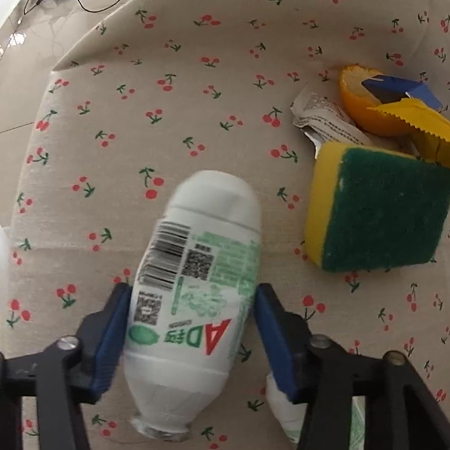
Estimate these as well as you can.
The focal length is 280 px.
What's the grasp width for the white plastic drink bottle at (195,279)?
4.7 cm
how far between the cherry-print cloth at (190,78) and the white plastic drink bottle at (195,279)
14.2 cm
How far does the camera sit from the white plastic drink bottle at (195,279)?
10.4 cm
